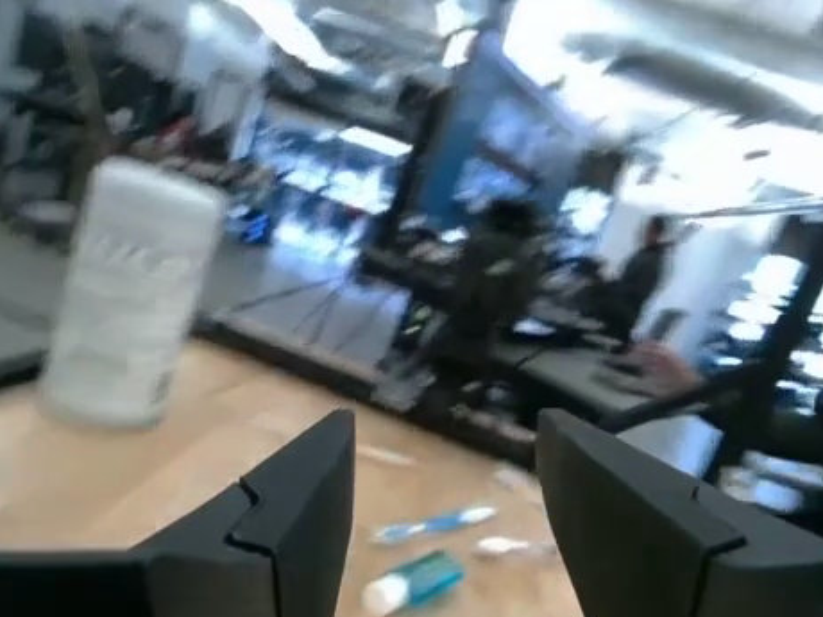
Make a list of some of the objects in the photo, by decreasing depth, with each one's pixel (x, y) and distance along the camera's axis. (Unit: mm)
1. computer monitor: [40, 45], 4085 mm
2. blue toothbrush: [390, 535], 476 mm
3. white plastic canister: [147, 238], 454 mm
4. teal object: [432, 576], 420 mm

